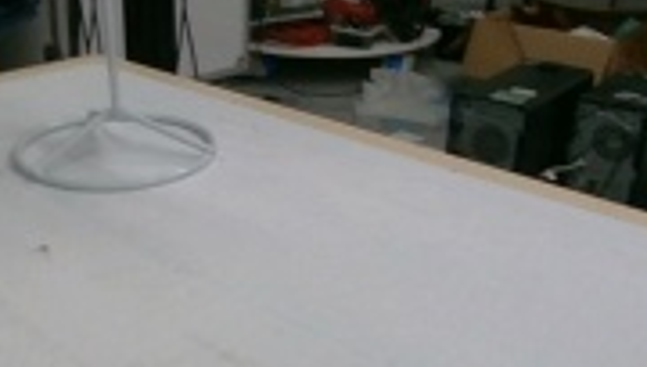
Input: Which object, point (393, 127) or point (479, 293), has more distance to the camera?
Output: point (393, 127)
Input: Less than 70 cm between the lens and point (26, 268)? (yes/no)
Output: yes
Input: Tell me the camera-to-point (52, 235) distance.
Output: 40 cm
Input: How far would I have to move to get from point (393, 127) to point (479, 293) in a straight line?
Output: 238 cm
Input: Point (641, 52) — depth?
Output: 251 cm
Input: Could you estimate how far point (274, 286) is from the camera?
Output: 37 cm
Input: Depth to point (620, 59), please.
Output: 241 cm
